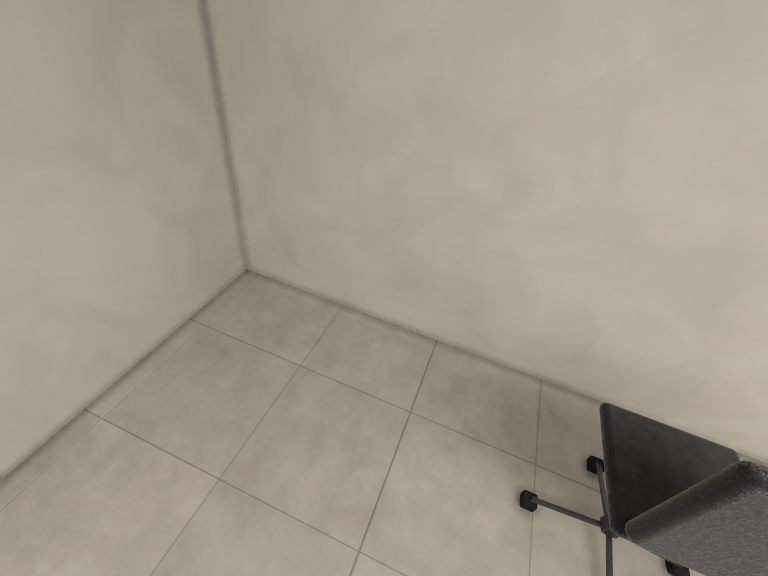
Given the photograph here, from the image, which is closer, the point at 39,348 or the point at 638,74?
the point at 638,74

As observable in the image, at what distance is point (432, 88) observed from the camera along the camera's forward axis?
4.325 feet

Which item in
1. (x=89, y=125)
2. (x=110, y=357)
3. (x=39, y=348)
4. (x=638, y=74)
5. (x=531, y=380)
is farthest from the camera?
(x=531, y=380)

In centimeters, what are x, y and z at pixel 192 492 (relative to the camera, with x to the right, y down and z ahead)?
(-72.8, 77.7, 136.6)

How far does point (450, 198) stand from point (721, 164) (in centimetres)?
88.5

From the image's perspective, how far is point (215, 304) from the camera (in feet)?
6.839

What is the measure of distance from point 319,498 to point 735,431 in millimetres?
1959

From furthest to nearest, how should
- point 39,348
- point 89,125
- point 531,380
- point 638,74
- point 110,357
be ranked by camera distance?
point 531,380 → point 110,357 → point 39,348 → point 89,125 → point 638,74

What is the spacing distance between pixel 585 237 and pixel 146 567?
1964 millimetres

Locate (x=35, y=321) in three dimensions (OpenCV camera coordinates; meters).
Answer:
(-1.212, 0.116, 1.250)

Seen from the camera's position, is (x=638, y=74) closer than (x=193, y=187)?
Yes

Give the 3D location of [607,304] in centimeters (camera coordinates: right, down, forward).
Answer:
(97.6, 7.2, 157.0)

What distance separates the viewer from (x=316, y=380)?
179.3 cm

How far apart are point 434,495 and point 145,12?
2.091 meters

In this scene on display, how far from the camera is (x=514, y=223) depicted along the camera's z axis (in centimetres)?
150.7

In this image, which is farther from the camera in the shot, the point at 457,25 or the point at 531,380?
the point at 531,380

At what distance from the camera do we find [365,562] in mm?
1272

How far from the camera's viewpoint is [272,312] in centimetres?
209.3

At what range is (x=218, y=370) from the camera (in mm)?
1767

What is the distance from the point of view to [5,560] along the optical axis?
45.68 inches

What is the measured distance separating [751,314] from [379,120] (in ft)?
5.343

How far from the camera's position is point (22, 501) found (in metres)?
1.281

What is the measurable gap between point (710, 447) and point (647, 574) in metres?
0.576
